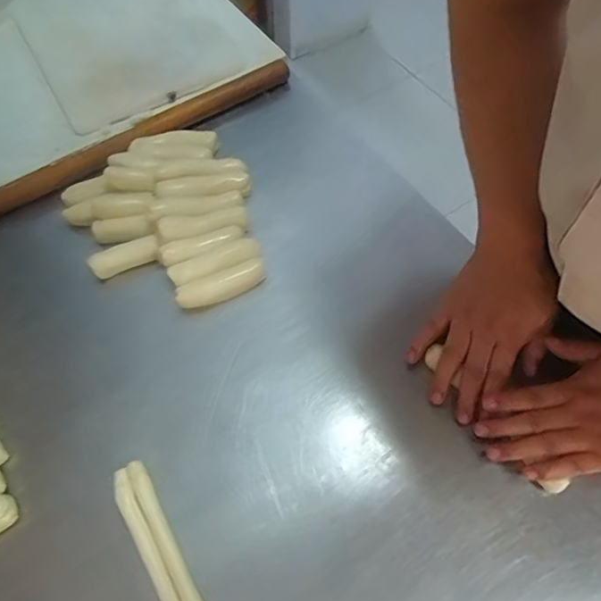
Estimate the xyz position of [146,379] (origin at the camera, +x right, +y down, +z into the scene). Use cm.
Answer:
(-16.5, 8.4, 53.6)

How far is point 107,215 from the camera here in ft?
1.993

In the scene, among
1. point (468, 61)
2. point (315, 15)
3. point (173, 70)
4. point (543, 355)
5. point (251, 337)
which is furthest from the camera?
point (315, 15)

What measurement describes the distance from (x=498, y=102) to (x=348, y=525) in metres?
0.397

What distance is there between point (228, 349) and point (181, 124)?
0.343 m

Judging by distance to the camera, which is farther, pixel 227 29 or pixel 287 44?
pixel 287 44

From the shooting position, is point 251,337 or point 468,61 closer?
point 468,61

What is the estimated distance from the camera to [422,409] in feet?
1.673

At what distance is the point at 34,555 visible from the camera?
447mm

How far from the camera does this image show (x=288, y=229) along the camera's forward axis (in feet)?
2.018

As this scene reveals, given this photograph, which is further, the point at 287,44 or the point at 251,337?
the point at 287,44

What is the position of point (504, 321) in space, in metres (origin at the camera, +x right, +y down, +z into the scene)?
(0.199, 0.021, 0.489)

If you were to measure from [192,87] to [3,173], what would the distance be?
28.0 centimetres

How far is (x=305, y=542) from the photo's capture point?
17.93 inches

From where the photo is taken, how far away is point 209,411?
20.26 inches

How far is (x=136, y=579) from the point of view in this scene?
0.442 m

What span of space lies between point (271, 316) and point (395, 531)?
0.249 m

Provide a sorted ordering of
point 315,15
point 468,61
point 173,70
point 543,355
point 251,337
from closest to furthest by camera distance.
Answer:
point 468,61, point 543,355, point 251,337, point 173,70, point 315,15

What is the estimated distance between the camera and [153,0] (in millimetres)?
819

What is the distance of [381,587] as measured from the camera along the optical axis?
0.431 m

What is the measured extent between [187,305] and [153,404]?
0.113 metres

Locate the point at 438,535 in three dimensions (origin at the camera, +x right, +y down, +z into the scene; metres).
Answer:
(0.124, 0.210, 0.449)

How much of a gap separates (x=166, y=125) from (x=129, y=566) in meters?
0.534
